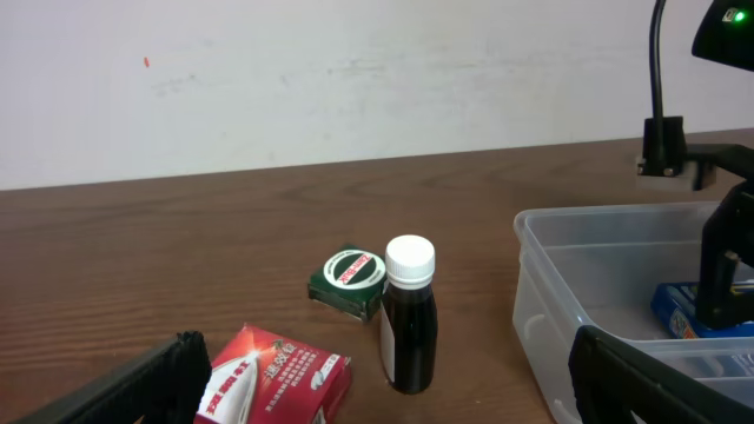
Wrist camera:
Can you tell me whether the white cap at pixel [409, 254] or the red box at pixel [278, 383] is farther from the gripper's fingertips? red box
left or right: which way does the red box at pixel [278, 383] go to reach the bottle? right
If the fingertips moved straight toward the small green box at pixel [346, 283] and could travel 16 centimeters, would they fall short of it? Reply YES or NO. YES
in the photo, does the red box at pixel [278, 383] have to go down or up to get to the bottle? up
